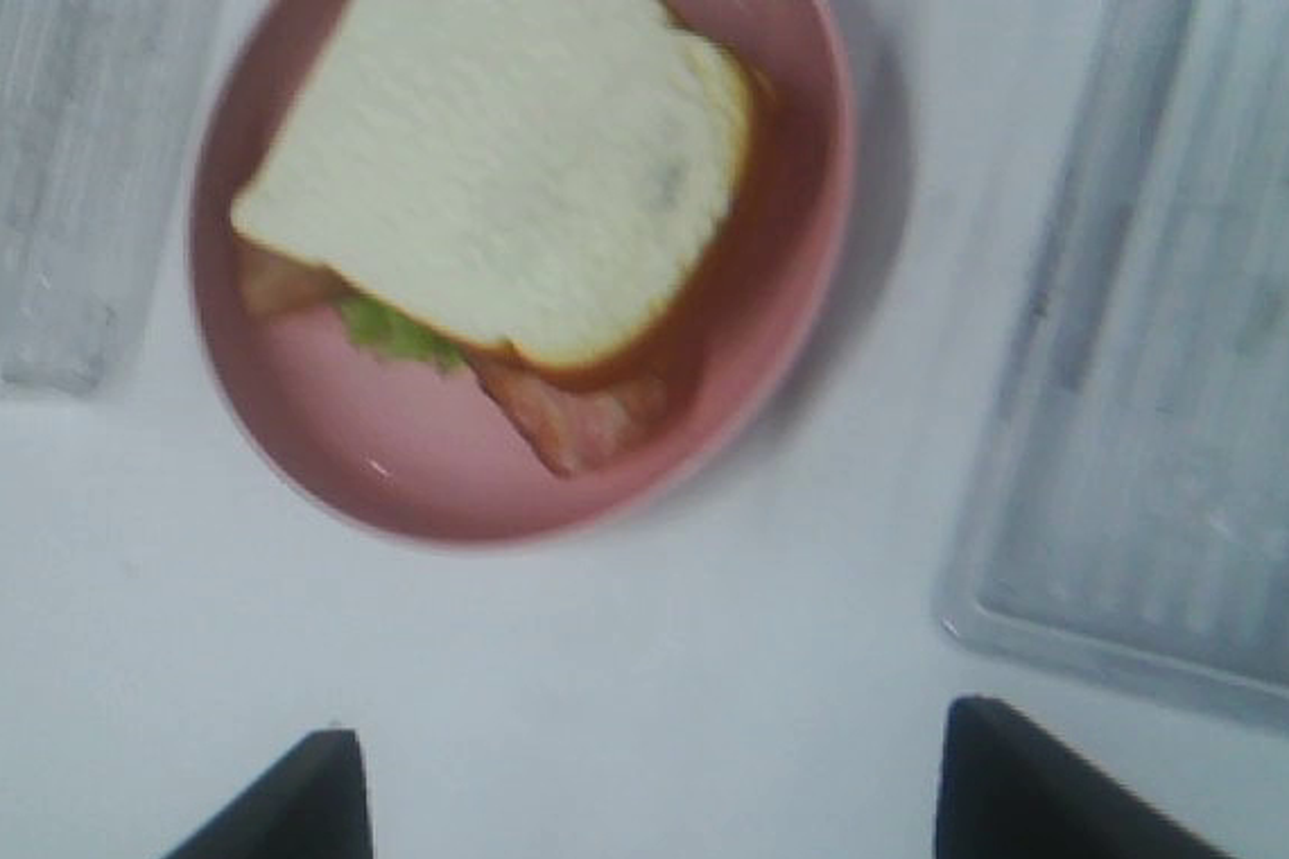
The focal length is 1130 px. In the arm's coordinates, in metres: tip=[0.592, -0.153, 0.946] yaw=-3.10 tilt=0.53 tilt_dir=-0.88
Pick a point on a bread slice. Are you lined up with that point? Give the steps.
Bread slice: pixel (518, 170)
Where the gripper would land: (855, 655)
Offset right in the picture ≈ -0.080 m
Offset up in the picture ≈ 0.125 m
Picture right, in the arm's axes = (cos(yaw), sin(yaw)) = (cos(-3.10), sin(-3.10)) = (-0.999, -0.042)
Picture up, in the arm's axes = (-sin(yaw), cos(yaw)) = (0.042, -0.999)
Move = offset right × picture right + offset up × picture up = -0.080 × (-0.999, -0.042) + 0.125 × (0.042, -0.999) = (0.085, -0.122) m
Target = tip + move = (0.592, -0.153) + (0.085, -0.122) = (0.677, -0.275) m
Length of the move = √(0.085² + (-0.122)²) = 0.149 m
Lined up (within 0.02 m)? 0.149 ≥ 0.02, so no
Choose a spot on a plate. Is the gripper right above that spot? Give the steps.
Plate: pixel (401, 446)
Where the gripper would land: (855, 655)
Offset right in the picture ≈ -0.137 m
Offset up in the picture ≈ 0.060 m
Picture right, in the arm's axes = (cos(yaw), sin(yaw)) = (cos(-3.10), sin(-3.10)) = (-0.999, -0.042)
Picture up, in the arm's axes = (-sin(yaw), cos(yaw)) = (0.042, -0.999)
Move = offset right × picture right + offset up × picture up = -0.137 × (-0.999, -0.042) + 0.060 × (0.042, -0.999) = (0.139, -0.054) m
Target = tip + move = (0.592, -0.153) + (0.139, -0.054) = (0.731, -0.207) m
Length of the move = √(0.139² + (-0.054)²) = 0.149 m
Lined up (within 0.02 m)? 0.149 ≥ 0.02, so no
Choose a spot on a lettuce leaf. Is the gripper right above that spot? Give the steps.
Lettuce leaf: pixel (376, 326)
Where the gripper would land: (855, 655)
Offset right in the picture ≈ -0.133 m
Offset up in the picture ≈ 0.092 m
Picture right, in the arm's axes = (cos(yaw), sin(yaw)) = (cos(-3.10), sin(-3.10)) = (-0.999, -0.042)
Picture up, in the arm's axes = (-sin(yaw), cos(yaw)) = (0.042, -0.999)
Move = offset right × picture right + offset up × picture up = -0.133 × (-0.999, -0.042) + 0.092 × (0.042, -0.999) = (0.137, -0.086) m
Target = tip + move = (0.592, -0.153) + (0.137, -0.086) = (0.729, -0.239) m
Length of the move = √(0.137² + (-0.086)²) = 0.162 m
Lined up (within 0.02 m)? 0.162 ≥ 0.02, so no
